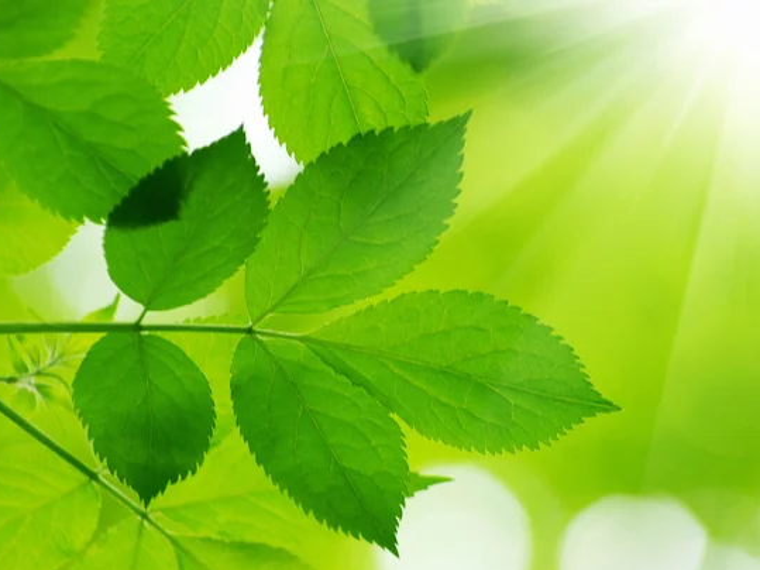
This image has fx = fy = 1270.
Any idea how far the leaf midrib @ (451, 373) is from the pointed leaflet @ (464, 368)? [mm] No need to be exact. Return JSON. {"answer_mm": 4}
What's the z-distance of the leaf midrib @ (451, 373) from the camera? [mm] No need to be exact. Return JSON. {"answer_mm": 327}
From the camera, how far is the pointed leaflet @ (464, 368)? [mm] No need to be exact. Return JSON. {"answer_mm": 325}
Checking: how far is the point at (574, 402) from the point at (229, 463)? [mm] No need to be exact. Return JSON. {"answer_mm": 126}
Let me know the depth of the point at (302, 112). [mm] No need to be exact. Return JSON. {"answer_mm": 356}
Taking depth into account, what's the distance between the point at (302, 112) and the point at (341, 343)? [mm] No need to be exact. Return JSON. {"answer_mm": 69}
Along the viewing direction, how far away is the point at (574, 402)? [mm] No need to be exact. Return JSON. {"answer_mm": 318}
